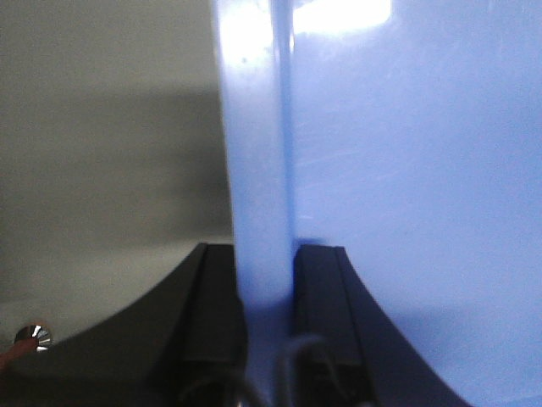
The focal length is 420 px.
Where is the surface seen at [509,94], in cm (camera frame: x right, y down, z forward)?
(8.0, -2.9, 13.6)

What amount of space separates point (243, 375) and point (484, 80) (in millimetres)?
112

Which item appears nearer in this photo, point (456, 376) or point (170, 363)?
point (170, 363)

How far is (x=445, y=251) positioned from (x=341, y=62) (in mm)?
72

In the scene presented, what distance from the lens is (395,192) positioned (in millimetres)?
133

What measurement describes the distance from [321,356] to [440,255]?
8.6cm

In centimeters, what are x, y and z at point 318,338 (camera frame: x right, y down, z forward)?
(1.0, 2.8, 7.6)

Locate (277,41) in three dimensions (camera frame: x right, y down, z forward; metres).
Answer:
(0.003, -0.028, 0.082)

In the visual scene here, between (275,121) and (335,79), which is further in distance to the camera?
(335,79)

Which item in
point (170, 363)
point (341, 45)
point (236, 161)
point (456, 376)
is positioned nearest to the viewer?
point (170, 363)

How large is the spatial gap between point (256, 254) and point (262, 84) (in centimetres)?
3.7

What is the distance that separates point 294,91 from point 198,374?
0.288 ft

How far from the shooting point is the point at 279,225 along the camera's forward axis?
0.091 m

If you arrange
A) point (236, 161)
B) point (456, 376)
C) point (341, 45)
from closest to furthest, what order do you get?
1. point (236, 161)
2. point (341, 45)
3. point (456, 376)

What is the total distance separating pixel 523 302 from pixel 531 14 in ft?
0.335

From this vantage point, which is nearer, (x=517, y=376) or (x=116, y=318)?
(x=116, y=318)

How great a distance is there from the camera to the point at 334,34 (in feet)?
0.402

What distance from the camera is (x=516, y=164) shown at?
144 millimetres

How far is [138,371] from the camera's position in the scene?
0.197 feet

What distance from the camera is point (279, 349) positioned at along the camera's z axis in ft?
0.326

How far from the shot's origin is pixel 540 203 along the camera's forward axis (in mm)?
141

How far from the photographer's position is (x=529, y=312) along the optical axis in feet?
0.529

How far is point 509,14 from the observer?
0.132 m
